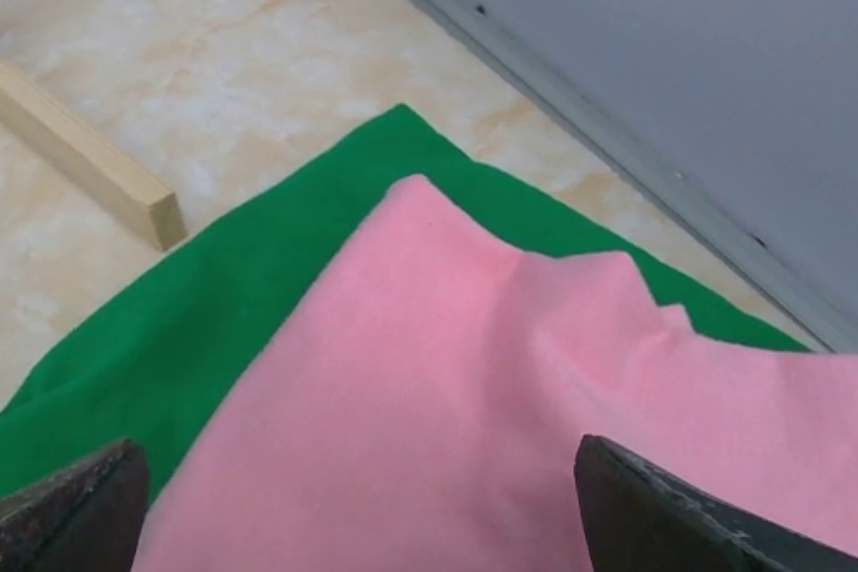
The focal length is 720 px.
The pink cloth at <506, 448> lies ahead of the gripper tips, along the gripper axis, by 1.5 cm.
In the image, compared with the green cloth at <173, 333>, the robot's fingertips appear lower.
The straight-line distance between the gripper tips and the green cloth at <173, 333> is 9.8 cm.
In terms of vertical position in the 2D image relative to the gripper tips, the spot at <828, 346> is further up.
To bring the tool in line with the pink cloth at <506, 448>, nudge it right.
